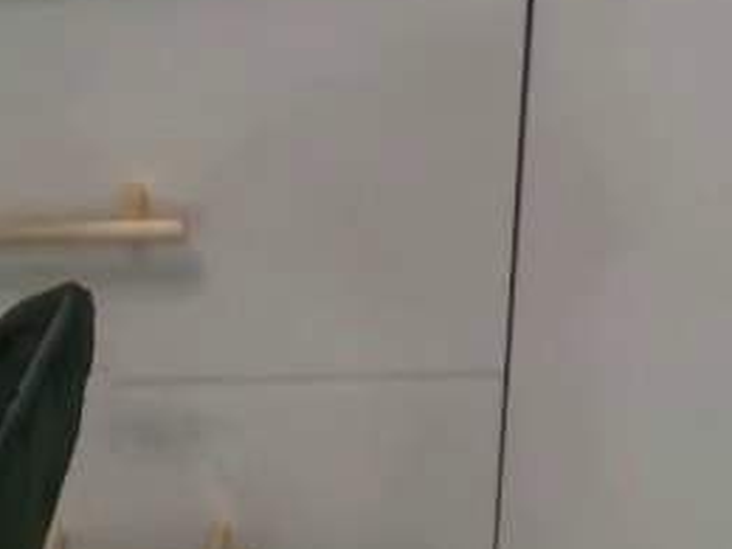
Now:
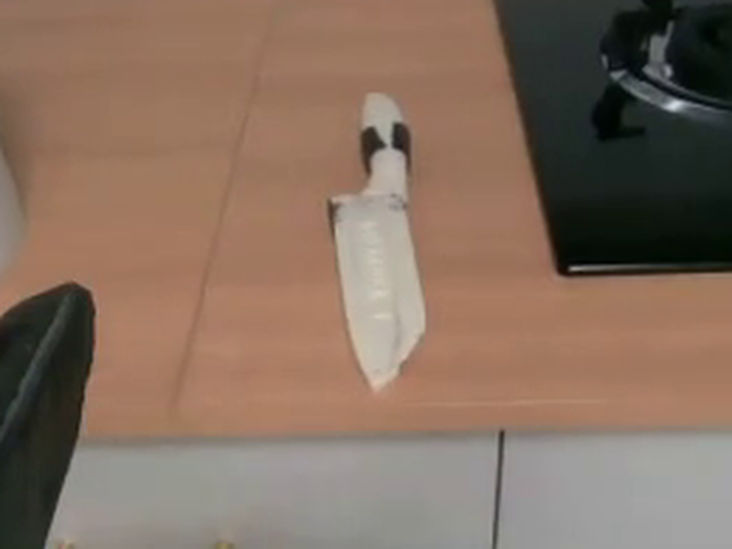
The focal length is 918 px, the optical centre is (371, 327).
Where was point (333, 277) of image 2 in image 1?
out of view
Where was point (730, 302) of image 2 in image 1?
out of view
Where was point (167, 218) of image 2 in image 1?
out of view
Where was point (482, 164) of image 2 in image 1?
out of view
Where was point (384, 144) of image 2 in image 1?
out of view
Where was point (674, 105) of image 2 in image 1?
out of view
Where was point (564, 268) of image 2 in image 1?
out of view
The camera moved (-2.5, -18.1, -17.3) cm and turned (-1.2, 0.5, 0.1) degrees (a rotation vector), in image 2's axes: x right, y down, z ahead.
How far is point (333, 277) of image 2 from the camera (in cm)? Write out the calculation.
Match in image 1: out of view, so can't triangulate
Estimated depth: about 49.5 cm
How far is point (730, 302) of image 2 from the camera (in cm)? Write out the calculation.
Match in image 1: out of view, so can't triangulate
Estimated depth: about 46.3 cm
